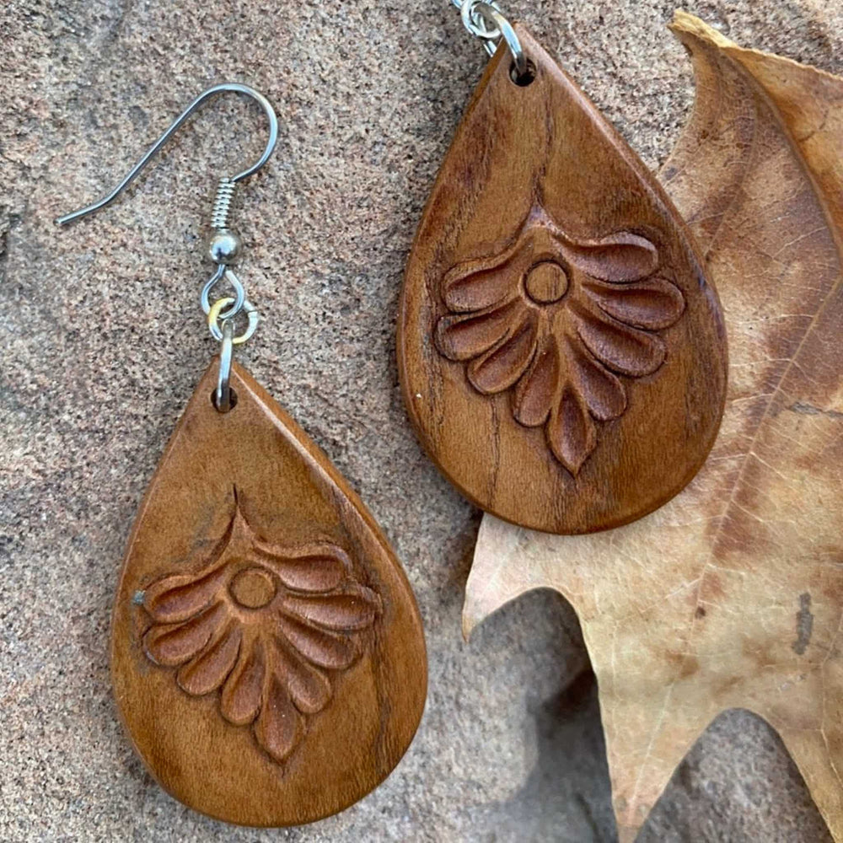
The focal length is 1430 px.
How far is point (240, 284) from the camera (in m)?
0.156
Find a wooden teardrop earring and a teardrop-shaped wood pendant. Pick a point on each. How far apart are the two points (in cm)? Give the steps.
Wooden teardrop earring: pixel (259, 595), depth ≈ 15.3 cm
Teardrop-shaped wood pendant: pixel (558, 317), depth ≈ 15.5 cm
Offset across the image ≈ 4.4 cm
Depth offset = 15.5 − 15.3 = 0.2 cm
Straight-line distance = √(offset across the image² + depth offset²) = √(4.4² + 0.2²) = 4.4 cm
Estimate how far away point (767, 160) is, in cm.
15.3
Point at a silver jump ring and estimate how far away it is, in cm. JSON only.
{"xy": [225, 368], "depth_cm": 15.2}
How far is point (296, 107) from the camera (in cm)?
15.8
